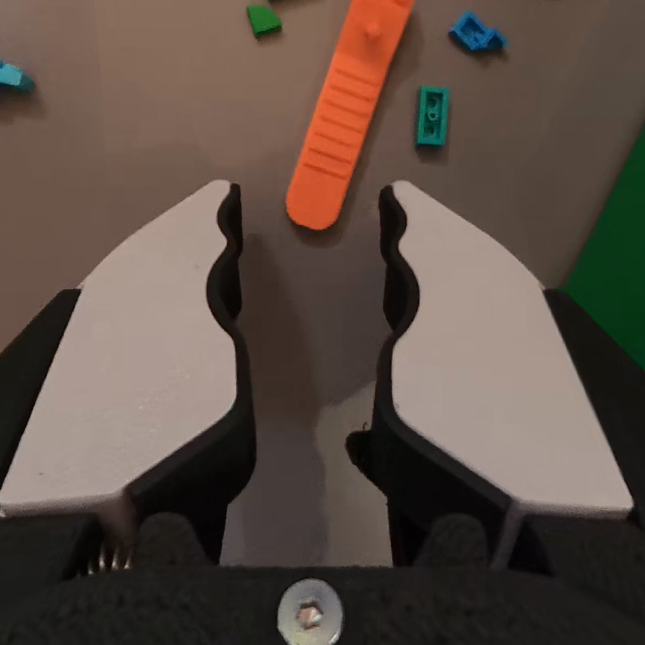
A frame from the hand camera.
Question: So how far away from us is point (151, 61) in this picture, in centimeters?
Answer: 14.4 centimeters.

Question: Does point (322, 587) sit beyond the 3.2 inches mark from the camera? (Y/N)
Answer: N.

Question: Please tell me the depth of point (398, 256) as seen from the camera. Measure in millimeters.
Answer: 101 millimeters.

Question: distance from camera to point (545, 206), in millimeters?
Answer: 164 millimeters.

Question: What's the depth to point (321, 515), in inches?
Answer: 6.8 inches.

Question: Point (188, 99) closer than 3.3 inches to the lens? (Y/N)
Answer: N.

